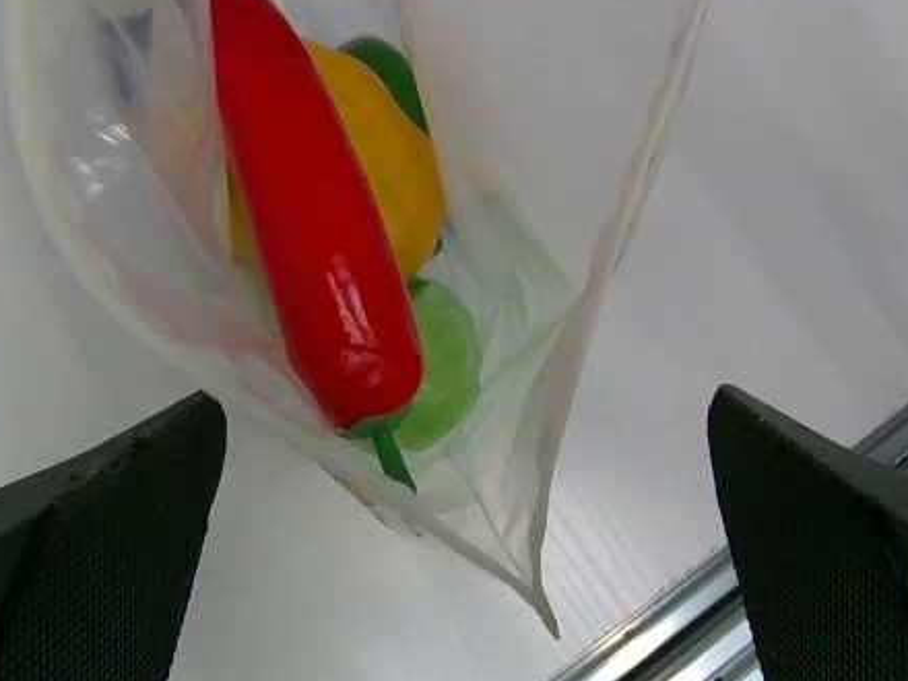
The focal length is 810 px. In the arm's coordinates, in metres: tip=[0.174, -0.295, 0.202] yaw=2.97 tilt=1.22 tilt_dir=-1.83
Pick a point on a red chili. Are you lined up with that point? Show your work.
Red chili: pixel (312, 234)
Going straight down, the gripper lands at: (363, 507)
Offset right in the picture ~ -0.029 m
Offset up in the picture ~ 0.040 m
Picture right, in the arm's axes = (cos(yaw), sin(yaw)) = (cos(2.97), sin(2.97)) = (-0.985, 0.171)
Picture up, in the arm's axes = (-sin(yaw), cos(yaw)) = (-0.171, -0.985)
Move = offset right * picture right + offset up * picture up = -0.029 * (-0.985, 0.171) + 0.040 * (-0.171, -0.985) = (0.022, -0.044) m
New position = tip + move = (0.174, -0.295) + (0.022, -0.044) = (0.196, -0.339) m
Length of the move = sqrt(0.022**2 + (-0.044)**2) = 0.049 m
Lined up (within 0.02 m)? 0.049 >= 0.02, so no
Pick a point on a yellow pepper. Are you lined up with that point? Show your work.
Yellow pepper: pixel (388, 151)
Going straight down, the gripper lands at: (363, 507)
Offset right in the picture ~ -0.010 m (as if seen from straight overhead; perspective puts the point's pixel right of the landing spot)
Offset up in the picture ~ 0.085 m
Picture right, in the arm's axes = (cos(yaw), sin(yaw)) = (cos(2.97), sin(2.97)) = (-0.985, 0.171)
Picture up, in the arm's axes = (-sin(yaw), cos(yaw)) = (-0.171, -0.985)
Move = offset right * picture right + offset up * picture up = -0.010 * (-0.985, 0.171) + 0.085 * (-0.171, -0.985) = (-0.005, -0.085) m
New position = tip + move = (0.174, -0.295) + (-0.005, -0.085) = (0.169, -0.380) m
Length of the move = sqrt((-0.005)**2 + (-0.085)**2) = 0.085 m
Lined up (within 0.02 m)? 0.085 >= 0.02, so no
